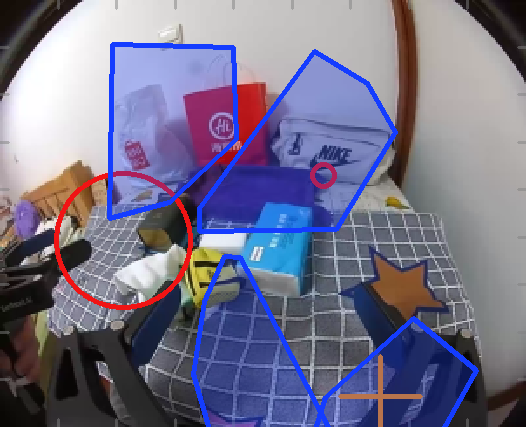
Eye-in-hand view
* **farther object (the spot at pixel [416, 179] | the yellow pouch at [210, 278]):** The spot at pixel [416, 179].
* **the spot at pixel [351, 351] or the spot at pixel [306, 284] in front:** The spot at pixel [351, 351].
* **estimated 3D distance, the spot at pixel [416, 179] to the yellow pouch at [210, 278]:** 70.7 centimeters.
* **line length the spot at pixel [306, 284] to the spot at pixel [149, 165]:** 55.2 centimeters.
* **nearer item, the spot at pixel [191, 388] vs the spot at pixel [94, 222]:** The spot at pixel [191, 388].
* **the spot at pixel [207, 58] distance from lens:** 48.7 centimeters.
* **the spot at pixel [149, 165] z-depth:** 52.7 centimeters.
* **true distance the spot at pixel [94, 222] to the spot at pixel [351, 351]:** 72.1 centimeters.
